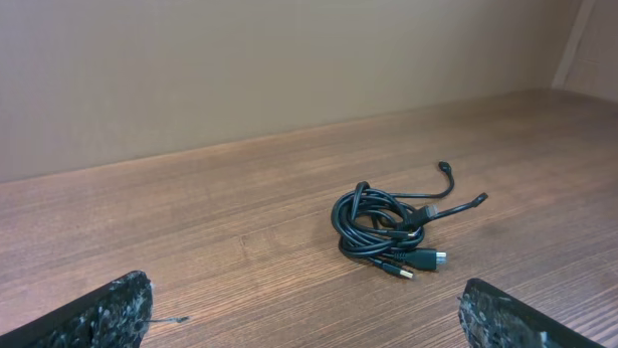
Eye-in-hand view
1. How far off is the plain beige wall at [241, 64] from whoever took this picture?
22.7 inches
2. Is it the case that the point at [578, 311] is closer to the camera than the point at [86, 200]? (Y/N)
Y
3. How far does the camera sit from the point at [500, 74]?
32.7 inches
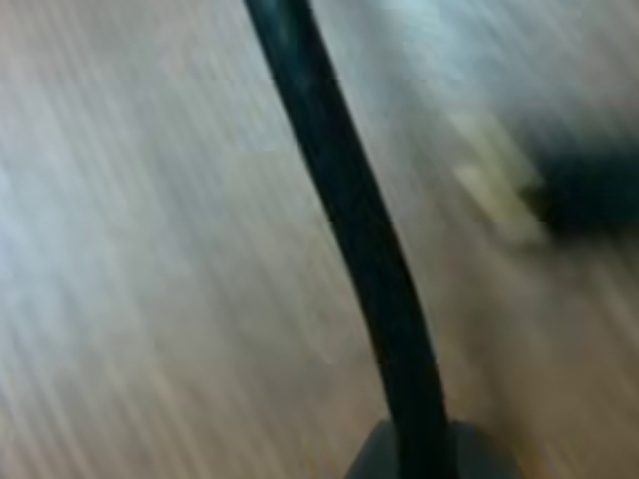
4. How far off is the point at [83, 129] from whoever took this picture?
4.8 inches
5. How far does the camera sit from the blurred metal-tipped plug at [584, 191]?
3.8 inches
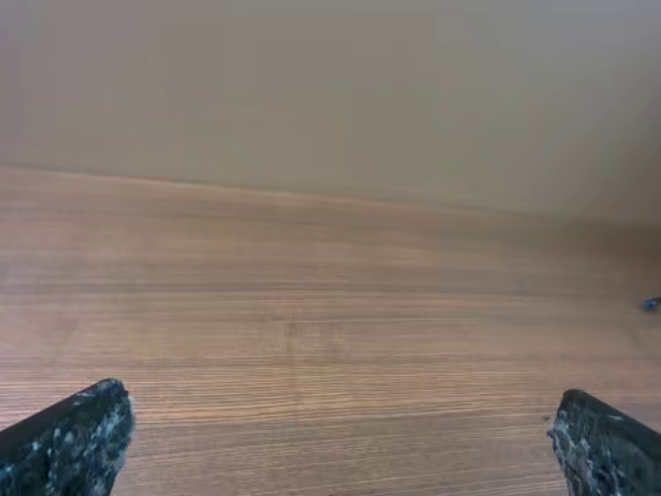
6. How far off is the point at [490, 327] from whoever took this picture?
17.2 inches
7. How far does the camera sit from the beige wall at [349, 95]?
22.9 inches
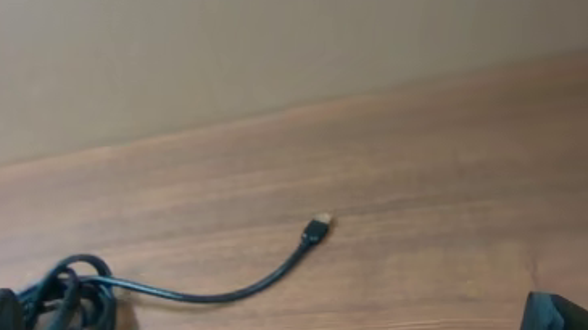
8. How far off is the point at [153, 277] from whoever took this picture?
16.9 inches
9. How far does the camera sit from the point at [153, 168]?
23.9 inches
